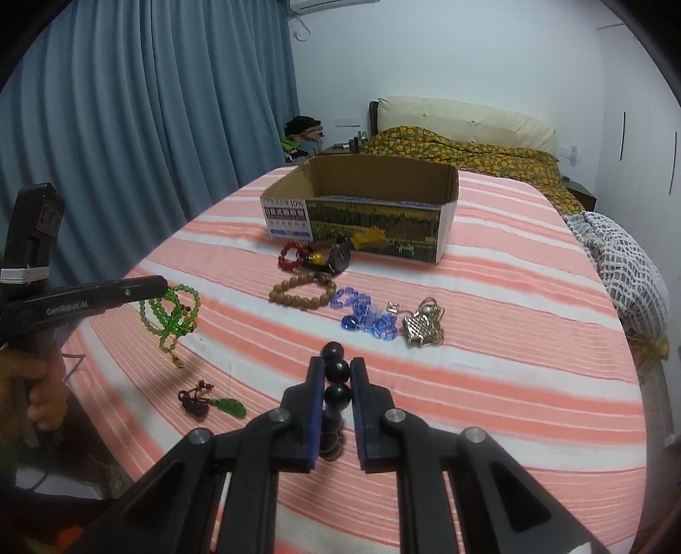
Question: Find the distance between the spot at (507, 153) and the camera.
Answer: About 1.56 m

Question: Measure how much further back the spot at (121, 229) is relative to the spot at (155, 341).
Answer: About 0.71 m

Question: For this image, determine the depth of the spot at (321, 483).
Answer: About 0.16 m

Question: depth from camera for the spot at (297, 136)
Answer: About 2.18 m

Question: camera-to-spot at (293, 98) minus camera-to-spot at (209, 200)?
Answer: About 0.61 m

Question: How far from the spot at (121, 229) is the spot at (507, 153)?
Answer: About 2.72 m

